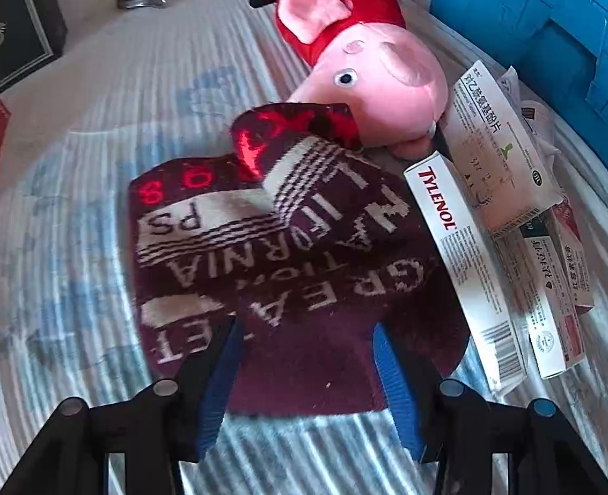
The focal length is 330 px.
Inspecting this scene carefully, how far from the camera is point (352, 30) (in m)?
0.181

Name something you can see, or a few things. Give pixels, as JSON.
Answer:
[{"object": "knit hat", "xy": [296, 264]}]

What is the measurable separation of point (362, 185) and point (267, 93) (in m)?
0.156

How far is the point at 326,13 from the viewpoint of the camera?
0.596 feet

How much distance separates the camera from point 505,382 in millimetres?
111

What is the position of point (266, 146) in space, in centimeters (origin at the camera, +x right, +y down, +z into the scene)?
(-1.7, -4.5, 14.4)

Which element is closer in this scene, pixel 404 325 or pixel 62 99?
pixel 404 325

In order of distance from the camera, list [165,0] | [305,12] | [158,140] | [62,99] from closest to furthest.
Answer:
[305,12] → [158,140] → [62,99] → [165,0]

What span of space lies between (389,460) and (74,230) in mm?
234

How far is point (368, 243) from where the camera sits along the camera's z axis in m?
0.141

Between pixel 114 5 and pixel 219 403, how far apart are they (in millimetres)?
554

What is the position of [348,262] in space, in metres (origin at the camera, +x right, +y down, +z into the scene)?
(0.019, 0.006, 0.142)

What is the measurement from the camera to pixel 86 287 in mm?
168

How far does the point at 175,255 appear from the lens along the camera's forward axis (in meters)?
0.161

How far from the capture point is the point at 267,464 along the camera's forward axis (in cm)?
13.5

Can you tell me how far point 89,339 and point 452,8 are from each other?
0.477m

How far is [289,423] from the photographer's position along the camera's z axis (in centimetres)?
14.6
